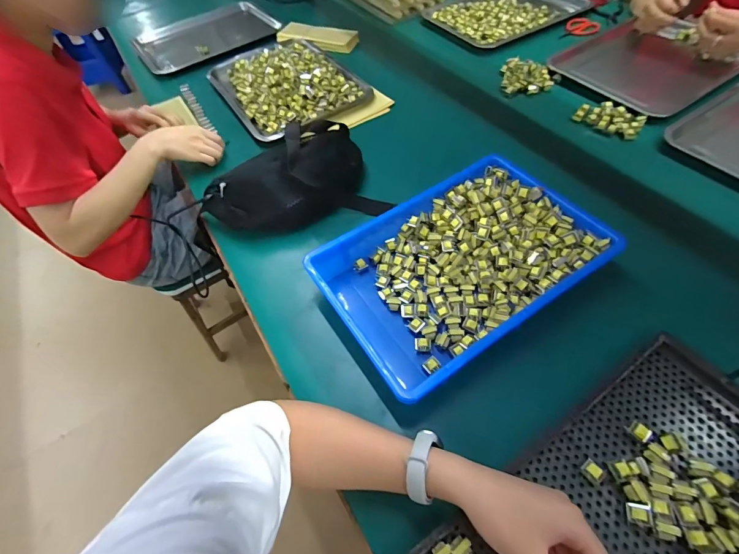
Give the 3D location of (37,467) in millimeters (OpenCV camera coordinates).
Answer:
(-1054, 605, 1154)

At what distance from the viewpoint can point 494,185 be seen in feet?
1.831

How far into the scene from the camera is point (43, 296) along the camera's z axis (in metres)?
1.449

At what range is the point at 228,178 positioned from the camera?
57.8 cm

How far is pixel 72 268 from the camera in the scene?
4.831ft

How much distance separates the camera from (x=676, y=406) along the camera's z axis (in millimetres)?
409

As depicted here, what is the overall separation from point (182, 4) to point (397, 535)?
70.86 inches

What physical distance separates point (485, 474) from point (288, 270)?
38.8 cm

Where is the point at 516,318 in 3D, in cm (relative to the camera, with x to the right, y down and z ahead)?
(17.1, 4.9, 42.2)

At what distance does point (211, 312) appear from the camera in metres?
1.406

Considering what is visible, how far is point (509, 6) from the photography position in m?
0.979

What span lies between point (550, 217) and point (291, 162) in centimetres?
40.3

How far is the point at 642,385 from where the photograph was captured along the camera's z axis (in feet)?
1.393

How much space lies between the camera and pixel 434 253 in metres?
0.540

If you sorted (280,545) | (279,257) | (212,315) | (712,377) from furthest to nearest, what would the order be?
(212,315) > (280,545) > (279,257) > (712,377)

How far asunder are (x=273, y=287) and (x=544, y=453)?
0.414 meters

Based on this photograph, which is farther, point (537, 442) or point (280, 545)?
point (280, 545)

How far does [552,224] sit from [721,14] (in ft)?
2.169

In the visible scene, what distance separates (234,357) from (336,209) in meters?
0.958

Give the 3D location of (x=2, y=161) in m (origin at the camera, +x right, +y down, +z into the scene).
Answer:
(-0.570, -0.180, 0.564)

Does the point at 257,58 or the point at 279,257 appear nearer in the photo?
the point at 279,257

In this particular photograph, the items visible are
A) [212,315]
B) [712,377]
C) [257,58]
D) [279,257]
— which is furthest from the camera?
[212,315]

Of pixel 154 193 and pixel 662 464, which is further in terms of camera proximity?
pixel 154 193
